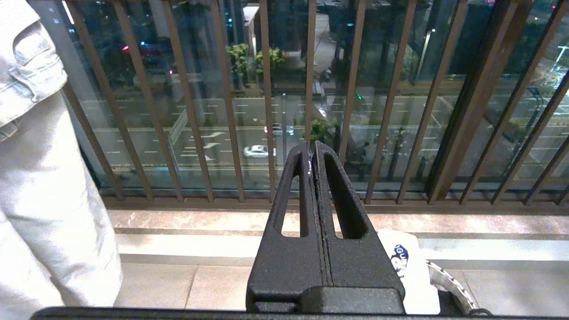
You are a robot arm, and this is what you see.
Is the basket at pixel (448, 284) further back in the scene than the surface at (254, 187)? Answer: no
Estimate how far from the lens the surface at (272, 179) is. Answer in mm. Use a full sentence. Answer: The surface at (272, 179) has a depth from the camera of 1106 millimeters.
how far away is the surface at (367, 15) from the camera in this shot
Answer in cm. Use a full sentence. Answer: The distance from the camera to the surface at (367, 15) is 75.5 centimeters.
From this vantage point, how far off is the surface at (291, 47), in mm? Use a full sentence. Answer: The z-distance from the camera to the surface at (291, 47) is 812 millimeters.
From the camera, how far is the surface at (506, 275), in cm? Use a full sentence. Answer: The surface at (506, 275) appears at a camera distance of 124.6 centimeters.
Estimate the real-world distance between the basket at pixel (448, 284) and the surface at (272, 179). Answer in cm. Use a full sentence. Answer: The estimated distance from the surface at (272, 179) to the basket at pixel (448, 284) is 68.3 centimeters.
